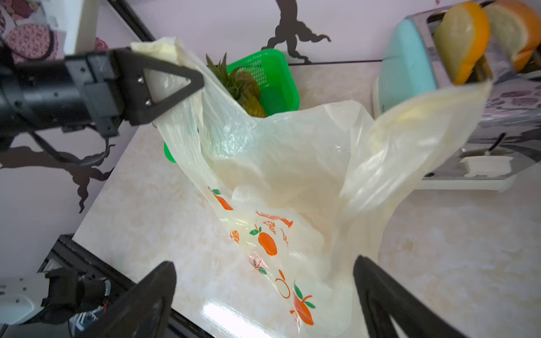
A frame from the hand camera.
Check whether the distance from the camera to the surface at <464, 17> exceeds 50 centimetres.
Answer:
no
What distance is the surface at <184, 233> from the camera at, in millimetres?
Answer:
around 499 millimetres
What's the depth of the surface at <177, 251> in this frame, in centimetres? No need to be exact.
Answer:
around 48 centimetres
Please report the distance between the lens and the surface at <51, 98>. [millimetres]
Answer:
around 162 millimetres
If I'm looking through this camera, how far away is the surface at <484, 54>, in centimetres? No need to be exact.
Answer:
around 25 centimetres
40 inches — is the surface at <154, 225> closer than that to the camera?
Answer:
yes
